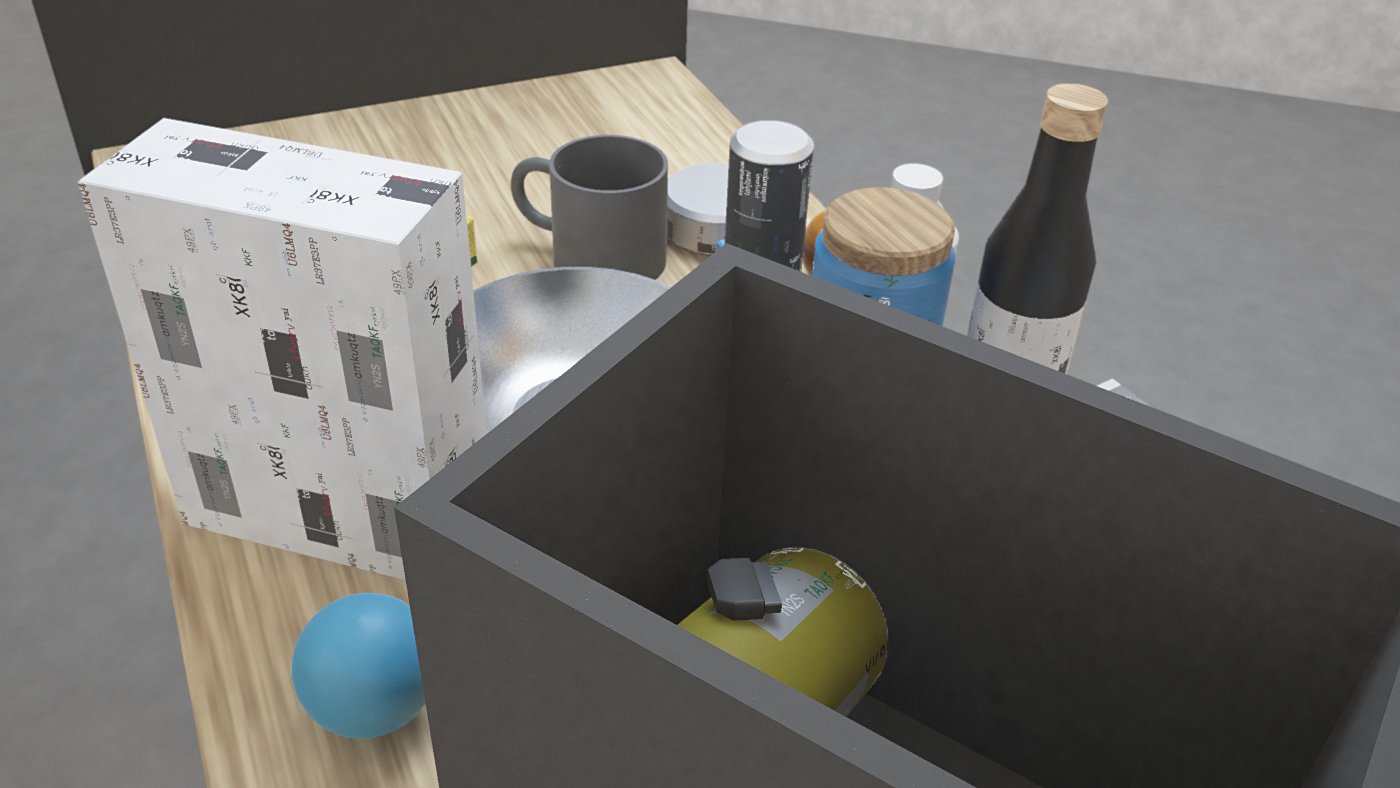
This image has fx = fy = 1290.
Q1. Need to know if the point at (1182, 47) is further from the camera than the bottle at (1044, 240). Answer yes or no.
A1. yes

Q2. What's the camera depth reading for the point at (982, 739), in centimetres? Write numbers in words.
A2. sixty-one centimetres

Q3. Estimate the distance that separates the plug at (743, 589) and the point at (899, 12). I need it in centimetres. Write numbers in words.
A3. three hundred seven centimetres

Q4. Measure the straight-line distance from the point at (1182, 47) to the ball at (359, 666). I need it in centimetres. Write numbers in words.
A4. three hundred ten centimetres

Q5. I want to know how far the point at (1322, 468) is from the box at (292, 330). I need it in centimetres. Write numbers in words.
A5. one hundred ninety-four centimetres

Q6. Tell me how far into the scene the plug at (743, 589) sits, measured from the camera. I need it in centimetres. Write numbers in words.
A6. fifty centimetres

